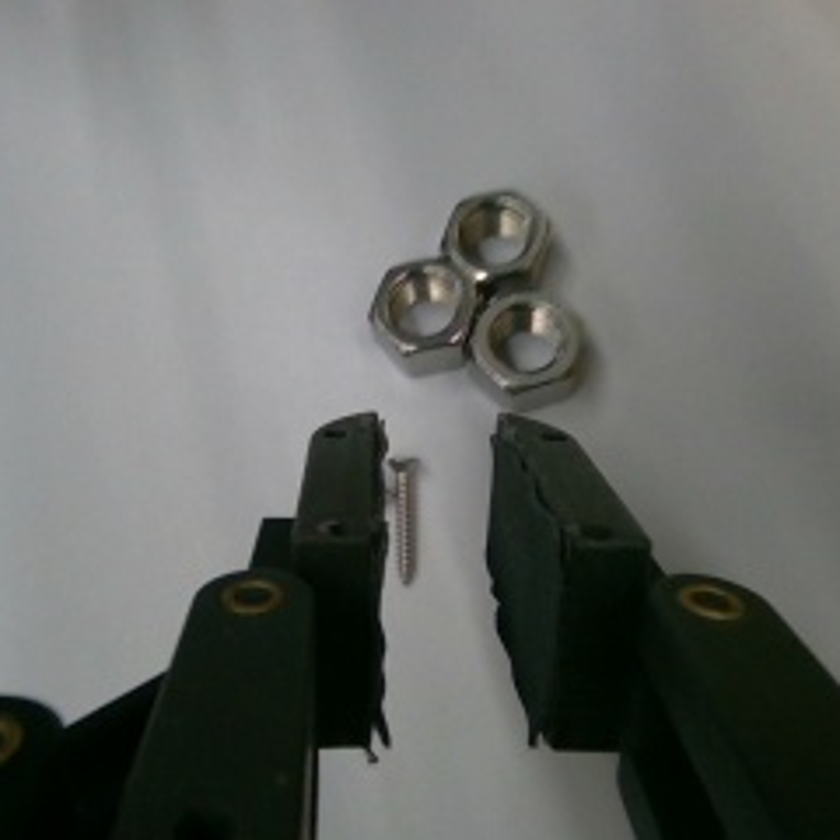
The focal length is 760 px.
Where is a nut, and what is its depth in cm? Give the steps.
Position in the image: (526, 376)
Edges: (470, 353), (579, 353)
Size in the image = 579 - 470 = 109 px
Actual size ≈ 2.0 cm
Distance from the camera = focal length * actual size / size in the image = 760 * 2.0 / 109 = 13.9 cm
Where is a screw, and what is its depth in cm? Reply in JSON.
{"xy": [404, 463], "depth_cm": 15.3}
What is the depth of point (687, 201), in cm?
16.5
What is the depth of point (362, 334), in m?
0.166
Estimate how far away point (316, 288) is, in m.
0.172
